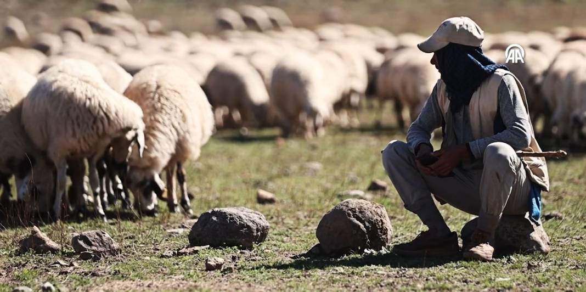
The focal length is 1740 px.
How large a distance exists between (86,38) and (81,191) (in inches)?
1742

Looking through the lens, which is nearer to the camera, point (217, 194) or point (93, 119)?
point (93, 119)

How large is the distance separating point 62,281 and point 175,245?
276 centimetres

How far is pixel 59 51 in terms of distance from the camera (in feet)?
131

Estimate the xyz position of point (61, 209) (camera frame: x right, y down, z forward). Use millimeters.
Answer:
(-2365, 646, 17797)

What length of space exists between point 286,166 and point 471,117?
1379 centimetres

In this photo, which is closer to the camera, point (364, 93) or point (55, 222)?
point (55, 222)

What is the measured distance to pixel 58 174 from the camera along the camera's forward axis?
56.2 ft

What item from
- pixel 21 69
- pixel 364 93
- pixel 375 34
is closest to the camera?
pixel 21 69

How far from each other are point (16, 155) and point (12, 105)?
598mm

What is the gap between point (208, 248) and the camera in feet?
44.2

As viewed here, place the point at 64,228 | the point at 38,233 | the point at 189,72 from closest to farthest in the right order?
the point at 38,233, the point at 64,228, the point at 189,72

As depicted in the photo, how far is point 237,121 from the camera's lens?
40.2 m

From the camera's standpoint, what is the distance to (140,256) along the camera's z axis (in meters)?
13.3

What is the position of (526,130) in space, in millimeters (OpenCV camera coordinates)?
(1567, -105, 11711)

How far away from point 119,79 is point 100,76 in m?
2.25

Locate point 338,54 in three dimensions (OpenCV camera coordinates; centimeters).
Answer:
(118, -238, 4509)

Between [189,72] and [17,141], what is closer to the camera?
[17,141]

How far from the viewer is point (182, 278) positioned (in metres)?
11.7

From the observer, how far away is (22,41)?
7562cm

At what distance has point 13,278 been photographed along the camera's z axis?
12.0m

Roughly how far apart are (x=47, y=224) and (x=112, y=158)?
1.85 metres

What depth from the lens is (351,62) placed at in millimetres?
44062
